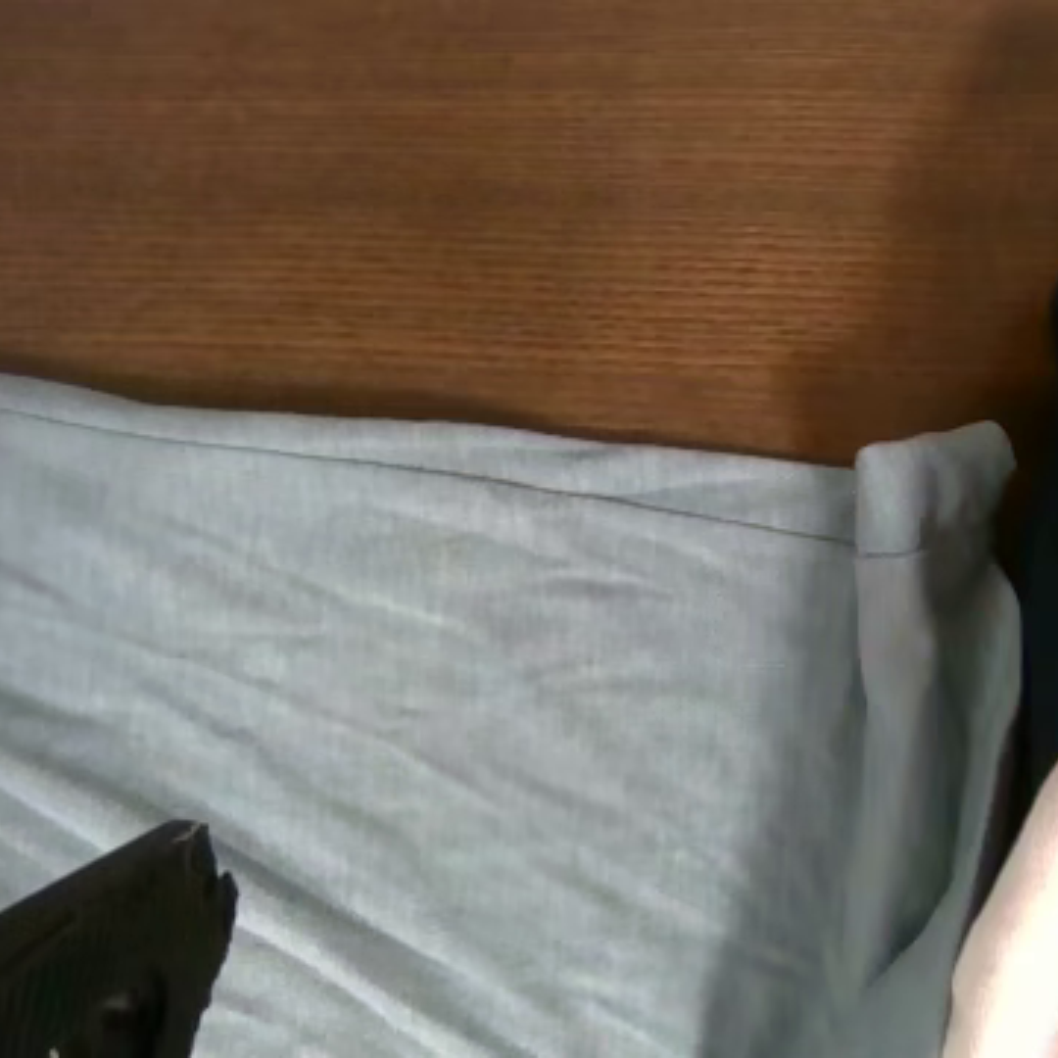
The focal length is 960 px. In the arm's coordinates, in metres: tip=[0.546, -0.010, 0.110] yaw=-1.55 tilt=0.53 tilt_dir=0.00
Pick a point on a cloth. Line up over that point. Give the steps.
Cloth: pixel (568, 695)
Going straight down, the gripper lands at: (640, 738)
Offset right in the picture ≈ -0.016 m
Offset up in the picture ≈ 0.009 m
Picture right, in the arm's axes = (cos(yaw), sin(yaw)) = (cos(-1.55), sin(-1.55)) = (0.021, -1.000)
Picture up, in the arm's axes = (-sin(yaw), cos(yaw)) = (1.000, 0.021)
Move = offset right × picture right + offset up × picture up = -0.016 × (0.021, -1.000) + 0.009 × (1.000, 0.021) = (0.009, 0.016) m
Target = tip + move = (0.546, -0.010) + (0.009, 0.016) = (0.555, 0.006) m
Distance to move = √(0.009² + 0.016²) = 0.018 m
Lined up before the move (within 0.02 m)? 0.018 < 0.02, so yes
